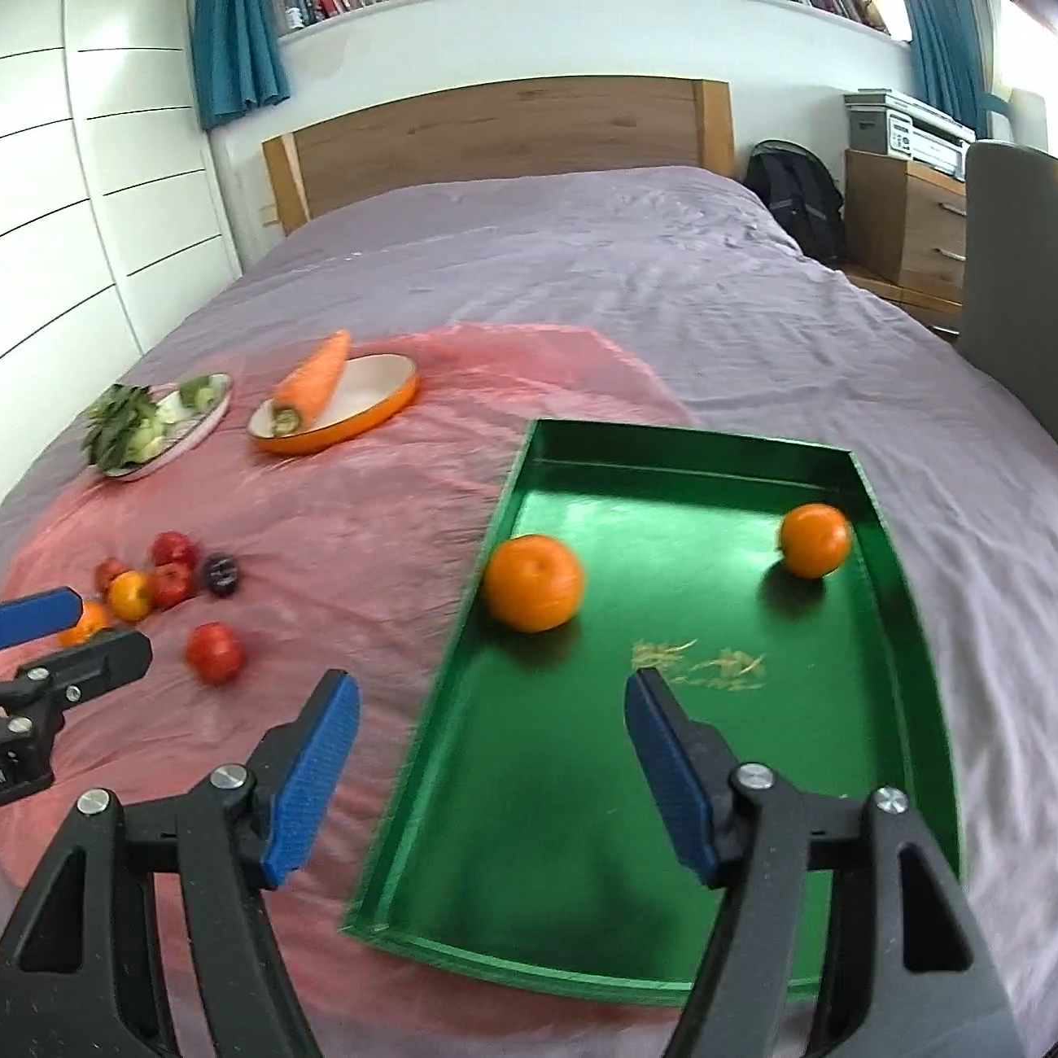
[request] Measure the width of the orange near 531,574 from the image.
[reply] About 4.5cm
[request] I'd like the distance from the camera to the separate red apple near 173,578.
[reply] About 29.0cm
